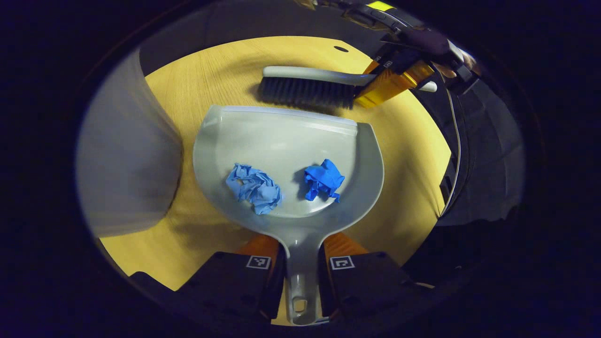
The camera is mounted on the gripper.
If I'm looking through this camera, how far away is the pale blue wad near (254, 187) in metres? Round it. From where the picture was taken, the pale blue wad near (254, 187) is about 0.14 metres away.
Quick one: depth of pixel (291, 135) in metres? Round it. The z-distance from the camera to pixel (291, 135) is 0.16 metres.
Identify the one closer to the camera: pixel (376, 265) or the small broom near (307, 87). Weighing pixel (376, 265) against the small broom near (307, 87) for camera distance, the nearer is pixel (376, 265).
Find how much deeper pixel (324, 242) is than pixel (380, 261) in this image. (in metres) Round it. With pixel (380, 261) set to zero depth, pixel (324, 242) sits at 0.04 metres.
The pale blue wad near (254, 187) and the small broom near (307, 87): distance in metres? Round it. A straight line from the pale blue wad near (254, 187) to the small broom near (307, 87) would be 0.14 metres long.
how far away is pixel (223, 250) from the camera in this shot
(in metres) Round it. Pixel (223, 250) is at a depth of 0.14 metres.
Tell me the distance from the viewpoint to pixel (267, 204). (in metres) Round it. Along the camera's viewing axis, pixel (267, 204) is 0.14 metres out.
